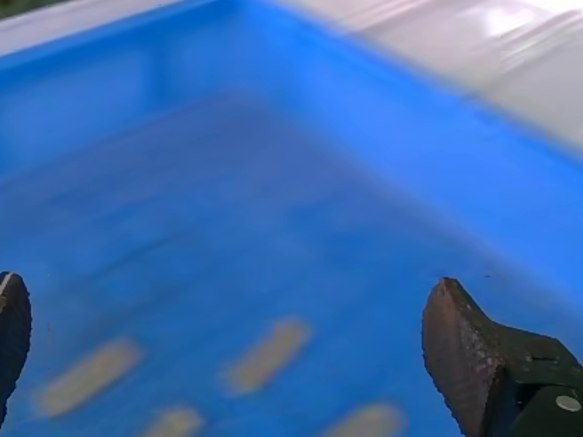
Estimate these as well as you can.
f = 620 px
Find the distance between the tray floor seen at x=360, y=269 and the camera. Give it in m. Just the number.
0.332
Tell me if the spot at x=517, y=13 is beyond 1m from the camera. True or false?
False
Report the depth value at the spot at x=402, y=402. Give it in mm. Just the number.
273
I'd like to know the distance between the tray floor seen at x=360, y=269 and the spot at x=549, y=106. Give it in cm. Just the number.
27.1
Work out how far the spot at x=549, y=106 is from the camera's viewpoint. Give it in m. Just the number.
0.518
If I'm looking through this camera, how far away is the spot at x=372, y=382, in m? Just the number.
0.279
